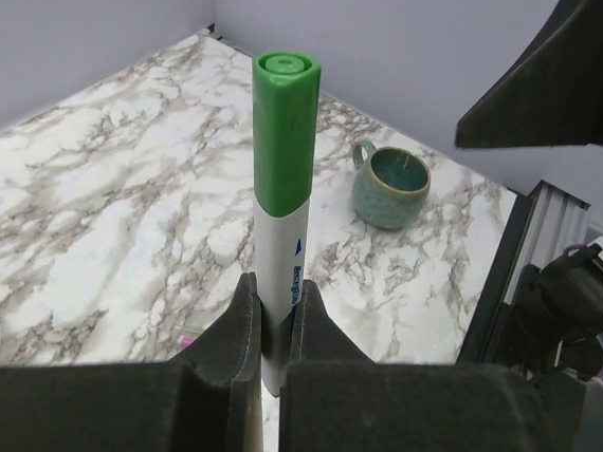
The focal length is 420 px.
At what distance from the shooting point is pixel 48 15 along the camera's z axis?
1.968ft

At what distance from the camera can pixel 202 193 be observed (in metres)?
0.602

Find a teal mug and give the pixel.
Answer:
(390,185)

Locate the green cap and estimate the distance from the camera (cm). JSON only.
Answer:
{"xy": [285, 137], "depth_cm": 7.5}

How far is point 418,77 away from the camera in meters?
0.749

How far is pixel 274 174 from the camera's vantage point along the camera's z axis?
3.18 inches

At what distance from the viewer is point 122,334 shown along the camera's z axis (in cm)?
45.6

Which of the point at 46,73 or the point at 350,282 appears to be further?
the point at 46,73

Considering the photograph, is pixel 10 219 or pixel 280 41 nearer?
pixel 10 219

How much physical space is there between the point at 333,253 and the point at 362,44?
0.426 meters

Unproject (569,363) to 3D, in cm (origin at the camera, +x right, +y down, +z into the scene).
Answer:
(34.7, 17.8, 52.1)

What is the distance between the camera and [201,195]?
23.56 inches

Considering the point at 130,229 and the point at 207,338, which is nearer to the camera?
the point at 207,338

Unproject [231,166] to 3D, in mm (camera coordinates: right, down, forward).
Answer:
(-108, -92, 645)

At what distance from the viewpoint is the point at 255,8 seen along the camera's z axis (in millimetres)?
844

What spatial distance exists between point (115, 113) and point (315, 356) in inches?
27.60

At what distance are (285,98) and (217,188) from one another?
1.827 feet

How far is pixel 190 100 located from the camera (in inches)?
28.65

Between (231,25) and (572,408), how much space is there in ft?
2.989
